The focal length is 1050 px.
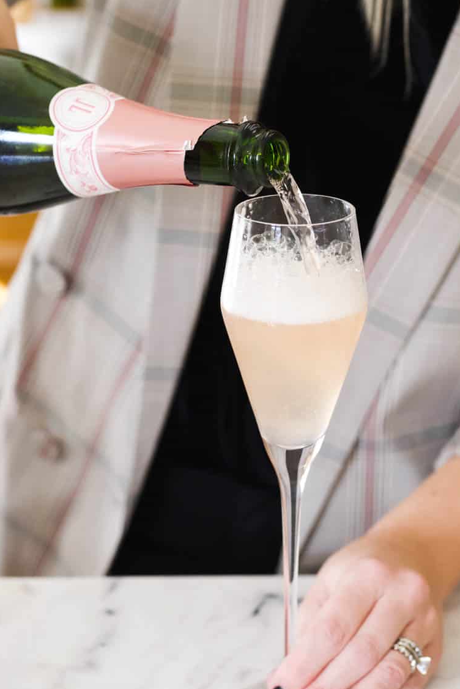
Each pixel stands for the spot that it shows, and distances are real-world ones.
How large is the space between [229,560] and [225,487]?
7 cm

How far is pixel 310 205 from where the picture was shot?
609 millimetres

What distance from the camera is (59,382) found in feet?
3.40

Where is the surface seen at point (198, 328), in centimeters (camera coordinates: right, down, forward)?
(-3, -1, 97)

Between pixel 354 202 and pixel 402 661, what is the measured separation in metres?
0.44

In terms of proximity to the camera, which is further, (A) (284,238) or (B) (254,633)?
(B) (254,633)

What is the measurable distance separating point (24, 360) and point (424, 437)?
1.29ft

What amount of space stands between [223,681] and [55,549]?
1.47 feet

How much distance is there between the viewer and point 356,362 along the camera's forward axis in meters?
0.93

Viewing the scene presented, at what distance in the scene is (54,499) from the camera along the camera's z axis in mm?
1060

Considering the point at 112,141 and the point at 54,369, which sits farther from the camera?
the point at 54,369

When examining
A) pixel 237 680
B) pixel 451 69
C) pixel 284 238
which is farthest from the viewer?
pixel 451 69

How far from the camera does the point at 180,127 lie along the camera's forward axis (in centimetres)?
58

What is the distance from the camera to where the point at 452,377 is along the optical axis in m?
0.95

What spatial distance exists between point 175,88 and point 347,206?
388mm

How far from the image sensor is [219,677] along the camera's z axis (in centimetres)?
66

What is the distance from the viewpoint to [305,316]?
1.82 ft

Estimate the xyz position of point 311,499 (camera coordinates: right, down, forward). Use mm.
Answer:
(74, 140, 960)

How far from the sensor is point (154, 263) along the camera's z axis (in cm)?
93

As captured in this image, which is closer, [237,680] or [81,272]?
[237,680]

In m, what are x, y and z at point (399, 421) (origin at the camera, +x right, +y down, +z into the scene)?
(0.15, 0.07, 0.95)

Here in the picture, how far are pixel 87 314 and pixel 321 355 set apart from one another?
1.58 ft

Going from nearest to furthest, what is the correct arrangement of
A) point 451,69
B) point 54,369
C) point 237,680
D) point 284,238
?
point 284,238
point 237,680
point 451,69
point 54,369
